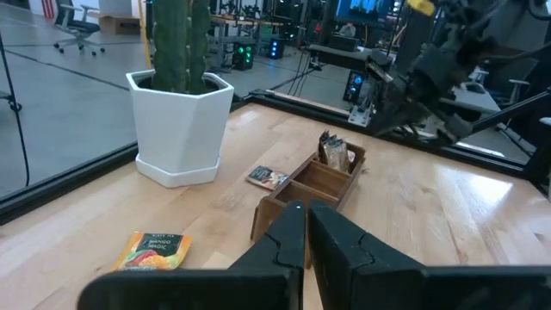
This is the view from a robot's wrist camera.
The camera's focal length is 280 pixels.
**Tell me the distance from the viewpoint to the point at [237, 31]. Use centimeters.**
357.2 centimetres

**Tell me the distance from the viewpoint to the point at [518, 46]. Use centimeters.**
31.0 centimetres

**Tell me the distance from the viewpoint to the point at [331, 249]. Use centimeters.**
7.4 centimetres

